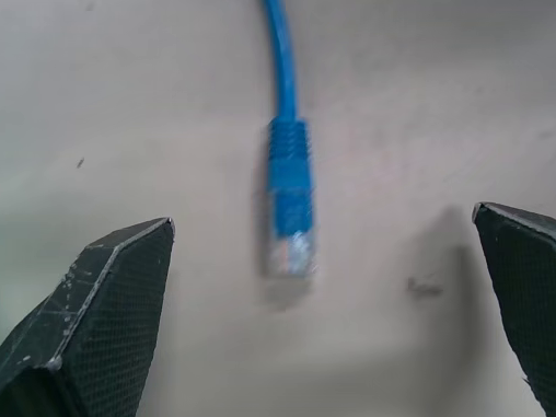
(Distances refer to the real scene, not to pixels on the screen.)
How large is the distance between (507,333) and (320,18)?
87 mm

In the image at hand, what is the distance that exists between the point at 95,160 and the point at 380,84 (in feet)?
0.26

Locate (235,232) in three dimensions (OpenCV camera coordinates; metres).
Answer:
(-0.011, 0.006, 0.109)

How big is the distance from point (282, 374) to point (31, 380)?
0.06 m

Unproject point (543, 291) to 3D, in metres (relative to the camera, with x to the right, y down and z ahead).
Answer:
(0.046, 0.015, 0.074)

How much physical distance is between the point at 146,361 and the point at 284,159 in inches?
2.13

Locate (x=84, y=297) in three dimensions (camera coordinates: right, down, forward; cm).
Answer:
(-2.9, 1.3, 6.4)

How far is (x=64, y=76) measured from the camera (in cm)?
12.1

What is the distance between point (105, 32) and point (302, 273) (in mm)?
86

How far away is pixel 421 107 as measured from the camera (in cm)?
10.8

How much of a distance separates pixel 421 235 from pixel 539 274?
0.03m

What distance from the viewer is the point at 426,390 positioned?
10.0 cm

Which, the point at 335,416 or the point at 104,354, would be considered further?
the point at 335,416

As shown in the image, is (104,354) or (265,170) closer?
(104,354)

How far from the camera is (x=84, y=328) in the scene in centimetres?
6.2

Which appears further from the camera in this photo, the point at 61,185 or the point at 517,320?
the point at 61,185

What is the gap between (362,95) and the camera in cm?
11.0

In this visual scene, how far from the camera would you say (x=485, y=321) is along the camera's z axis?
101 millimetres

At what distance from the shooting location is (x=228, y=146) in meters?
0.11

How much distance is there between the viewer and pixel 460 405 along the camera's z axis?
0.322ft

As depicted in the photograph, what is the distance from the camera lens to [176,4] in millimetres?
118
